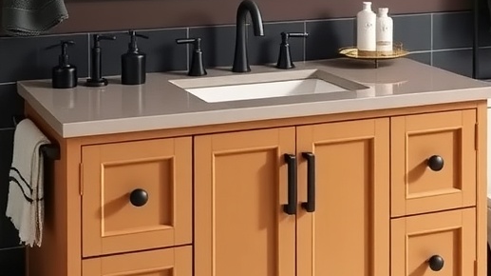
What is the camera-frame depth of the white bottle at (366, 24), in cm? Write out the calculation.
Opposite edges: (366, 1), (366, 52)
Actual span parallel to the image plane ≈ 14.3 cm
Apparent span = 52 - 1 = 51 px
Focal length ≈ 1100 px
Depth = focal length * actual span / apparent span = 1100 * 14.3 / 51 = 308.4 cm
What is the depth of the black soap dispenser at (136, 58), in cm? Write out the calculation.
Opposite edges: (135, 31), (132, 85)
Actual span parallel to the image plane ≈ 14.0 cm
Apparent span = sqrt((135 - 132)^2 + (85 - 31)^2) = 54 px
Depth = focal length * actual span / apparent span = 1100 * 14.0 / 54 = 285.2 cm
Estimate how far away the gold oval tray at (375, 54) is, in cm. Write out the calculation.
Opposite edges: (340, 55), (410, 53)
Actual span parallel to the image plane ≈ 19.7 cm
Apparent span = sqrt((410 - 340)^2 + (55 - 53)^2) = 70 px
Depth = focal length * actual span / apparent span = 1100 * 19.7 / 70 = 309.6 cm
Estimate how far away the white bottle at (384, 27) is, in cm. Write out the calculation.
Opposite edges: (384, 7), (384, 53)
Actual span parallel to the image plane ≈ 13.0 cm
Apparent span = 53 - 7 = 46 px
Depth = focal length * actual span / apparent span = 1100 * 13.0 / 46 = 310.9 cm
